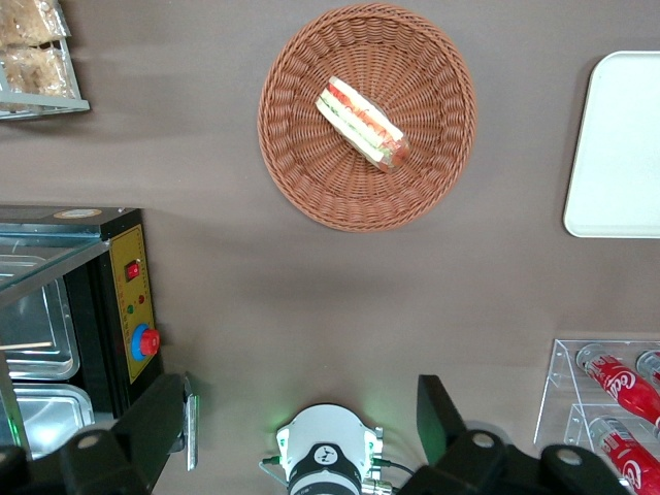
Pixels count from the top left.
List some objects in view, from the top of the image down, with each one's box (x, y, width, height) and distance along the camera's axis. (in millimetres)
1. brown wicker basket: [258, 4, 218, 228]; 547 mm
2. bagged bread: [0, 47, 76, 64]; 532 mm
3. white tray: [564, 52, 96, 186]; 608 mm
4. wrapped sandwich: [316, 76, 93, 96]; 499 mm
5. black toaster oven: [0, 205, 163, 253]; 571 mm
6. silver metal tray: [0, 278, 79, 103]; 570 mm
7. clear acrylic bin: [534, 340, 126, 126]; 726 mm
8. red soda bottle: [576, 343, 84, 84]; 581 mm
9. silver metal tray: [14, 384, 80, 75]; 623 mm
10. red soda bottle: [589, 417, 71, 78]; 566 mm

